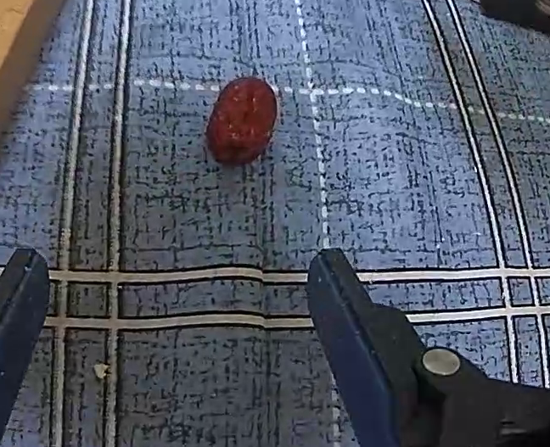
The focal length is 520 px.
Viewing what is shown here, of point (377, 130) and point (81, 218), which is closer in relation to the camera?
point (81, 218)

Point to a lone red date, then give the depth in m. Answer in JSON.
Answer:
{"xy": [241, 120], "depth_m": 0.167}

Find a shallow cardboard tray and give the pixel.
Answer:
[46, 24]

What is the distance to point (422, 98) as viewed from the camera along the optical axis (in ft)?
0.677

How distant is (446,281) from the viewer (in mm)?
179

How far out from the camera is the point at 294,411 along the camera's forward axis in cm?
15.3

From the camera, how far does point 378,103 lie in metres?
0.196

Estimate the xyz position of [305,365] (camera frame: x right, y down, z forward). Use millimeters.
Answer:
(11, 44, 159)

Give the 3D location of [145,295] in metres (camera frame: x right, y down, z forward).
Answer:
(-0.039, 0.023, 0.155)

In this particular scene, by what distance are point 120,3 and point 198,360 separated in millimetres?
142

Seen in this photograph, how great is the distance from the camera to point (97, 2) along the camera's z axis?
190 millimetres

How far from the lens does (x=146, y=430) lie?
0.463ft

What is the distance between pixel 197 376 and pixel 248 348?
1.7 cm

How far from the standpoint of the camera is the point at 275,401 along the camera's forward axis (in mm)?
153

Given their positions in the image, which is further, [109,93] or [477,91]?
[477,91]

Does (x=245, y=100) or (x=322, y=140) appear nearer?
(x=245, y=100)

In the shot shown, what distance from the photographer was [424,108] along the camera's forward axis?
205mm

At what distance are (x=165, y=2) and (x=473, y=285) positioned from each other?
16.4 centimetres

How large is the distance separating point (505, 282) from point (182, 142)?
13.0 cm
